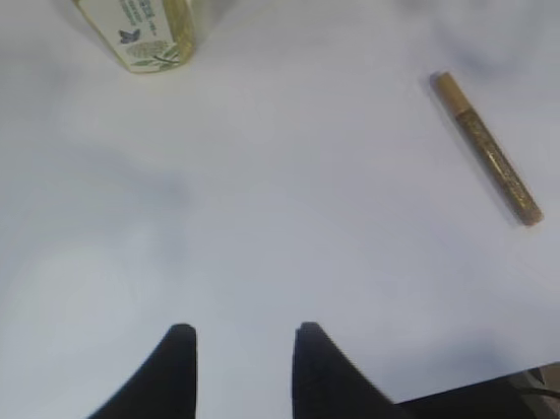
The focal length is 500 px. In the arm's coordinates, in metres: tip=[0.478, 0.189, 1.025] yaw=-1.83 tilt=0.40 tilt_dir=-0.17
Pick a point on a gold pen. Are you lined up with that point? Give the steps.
Gold pen: pixel (477, 134)
Where the gripper would land: (252, 279)
Error right in the image ≈ 0.161 m
Error up in the image ≈ 0.109 m
Image right, in the arm's axes = (cos(yaw), sin(yaw)) = (cos(-1.83), sin(-1.83)) = (-0.256, -0.967)
Image up, in the arm's axes = (-sin(yaw), cos(yaw)) = (0.967, -0.256)
Move = error right × image right + error up × image up = 0.161 × (-0.256, -0.967) + 0.109 × (0.967, -0.256) = (0.064, -0.184) m
Goal = tip + move = (0.478, 0.189) + (0.064, -0.184) = (0.542, 0.005) m
Distance to move = √(0.064² + (-0.184)²) = 0.195 m
Lined up (within 0.02 m)? 0.195 ≥ 0.02, so no
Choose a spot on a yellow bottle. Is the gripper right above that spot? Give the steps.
Yellow bottle: pixel (149, 32)
Where the gripper would land: (252, 279)
Error right in the image ≈ -0.066 m
Error up in the image ≈ 0.160 m
Image right, in the arm's axes = (cos(yaw), sin(yaw)) = (cos(-1.83), sin(-1.83)) = (-0.256, -0.967)
Image up, in the arm's axes = (-sin(yaw), cos(yaw)) = (0.967, -0.256)
Move = error right × image right + error up × image up = -0.066 × (-0.256, -0.967) + 0.160 × (0.967, -0.256) = (0.172, 0.023) m
Goal = tip + move = (0.478, 0.189) + (0.172, 0.023) = (0.650, 0.212) m
Distance to move = √(0.172² + 0.023²) = 0.174 m
Lined up (within 0.02 m)? 0.174 ≥ 0.02, so no
